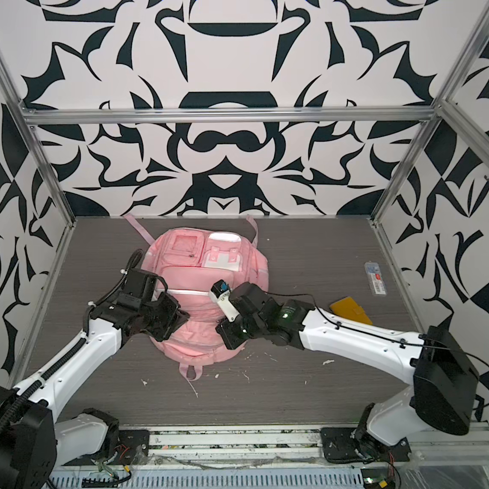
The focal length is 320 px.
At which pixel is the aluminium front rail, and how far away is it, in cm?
(168, 444), 76.7 cm
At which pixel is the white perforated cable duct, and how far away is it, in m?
(219, 478), 0.720 m
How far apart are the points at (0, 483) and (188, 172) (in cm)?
94.6
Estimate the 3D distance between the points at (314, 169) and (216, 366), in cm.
74.2
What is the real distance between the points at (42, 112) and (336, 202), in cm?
104.9
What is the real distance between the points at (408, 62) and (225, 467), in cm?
111.9
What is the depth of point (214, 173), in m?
1.155
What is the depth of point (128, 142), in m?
1.039
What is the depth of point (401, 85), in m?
0.912
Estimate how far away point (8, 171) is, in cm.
92.2
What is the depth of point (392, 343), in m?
0.480
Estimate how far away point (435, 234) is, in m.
0.967
